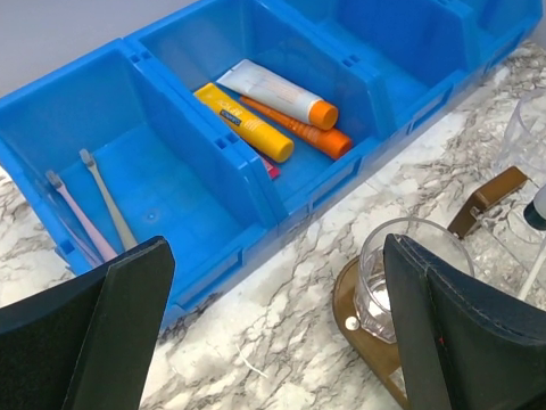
Operator: Find which of point [238, 35] and point [132, 314] lies farther from the camera. Answer in a sentence.
Robot: Of point [238, 35] and point [132, 314], the more distant from the viewpoint is point [238, 35].
Operator: Find which of point [445, 253] and point [514, 132] lies farther from the camera. Answer in a sentence.
Robot: Of point [445, 253] and point [514, 132], the more distant from the viewpoint is point [514, 132].
Operator: Find which of point [312, 327] and point [391, 8] lies farther from the camera. Answer in a sentence.
Robot: Of point [312, 327] and point [391, 8], the more distant from the viewpoint is point [391, 8].
Operator: distance point [312, 327] and point [238, 35]
Answer in a sentence.
Robot: Measured point to point, point [312, 327] and point [238, 35] are 34.4 centimeters apart.
Operator: What's the depth to point [312, 68]? Answer in a sentence.
Robot: In this image, the depth of point [312, 68] is roughly 46.7 centimeters.
Operator: Estimate, in the real 3D scene, the distance from point [514, 132] to point [391, 8]. Answer in a sentence.
Robot: In the real scene, point [514, 132] and point [391, 8] are separated by 20.8 centimeters, point to point.
Operator: Let me check the distance from point [445, 253] to point [132, 314]. Answer in a sentence.
Robot: Between point [445, 253] and point [132, 314], the distance is 27.9 centimeters.
